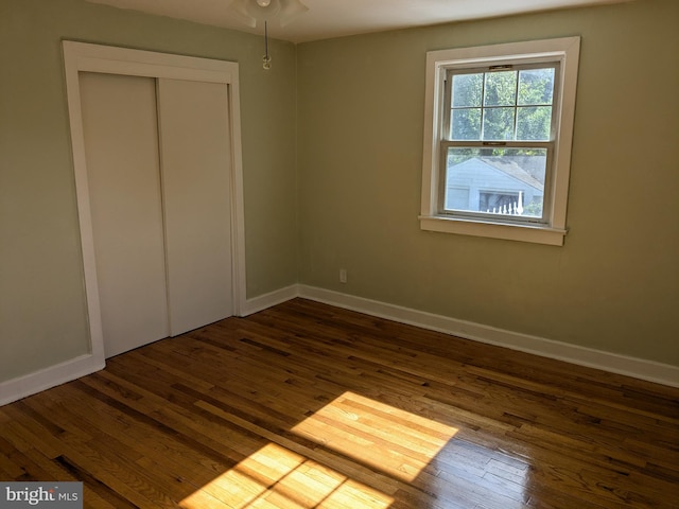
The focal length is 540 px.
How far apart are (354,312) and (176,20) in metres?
2.74

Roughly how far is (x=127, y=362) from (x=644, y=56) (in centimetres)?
389

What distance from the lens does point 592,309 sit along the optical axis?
12.1 ft

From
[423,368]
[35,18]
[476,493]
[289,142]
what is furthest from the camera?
[289,142]

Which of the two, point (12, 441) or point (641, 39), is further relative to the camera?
point (641, 39)

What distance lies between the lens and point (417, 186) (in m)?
4.30

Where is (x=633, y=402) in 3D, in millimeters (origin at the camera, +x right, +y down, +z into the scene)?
(1774, 892, 3229)

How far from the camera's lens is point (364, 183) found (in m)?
4.61

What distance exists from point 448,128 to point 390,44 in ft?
2.69

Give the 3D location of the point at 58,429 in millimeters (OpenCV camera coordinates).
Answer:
(-1507, 943, 2879)

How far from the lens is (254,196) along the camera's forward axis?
4.62 m

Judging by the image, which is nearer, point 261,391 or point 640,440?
point 640,440

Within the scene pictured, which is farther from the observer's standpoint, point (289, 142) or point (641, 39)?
point (289, 142)

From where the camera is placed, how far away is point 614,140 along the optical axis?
3.43 metres

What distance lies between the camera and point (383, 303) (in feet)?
15.4

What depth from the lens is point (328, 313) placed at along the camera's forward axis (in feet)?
15.8

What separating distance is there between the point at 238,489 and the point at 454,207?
2.69 meters

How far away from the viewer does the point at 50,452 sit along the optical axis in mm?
2676

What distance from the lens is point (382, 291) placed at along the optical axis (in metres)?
4.68

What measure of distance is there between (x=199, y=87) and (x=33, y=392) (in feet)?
7.83

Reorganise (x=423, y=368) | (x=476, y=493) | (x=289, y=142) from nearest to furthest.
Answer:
(x=476, y=493)
(x=423, y=368)
(x=289, y=142)

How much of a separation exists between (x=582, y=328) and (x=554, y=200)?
91cm

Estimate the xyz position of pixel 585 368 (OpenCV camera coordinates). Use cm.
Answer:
(170, 79, 370)
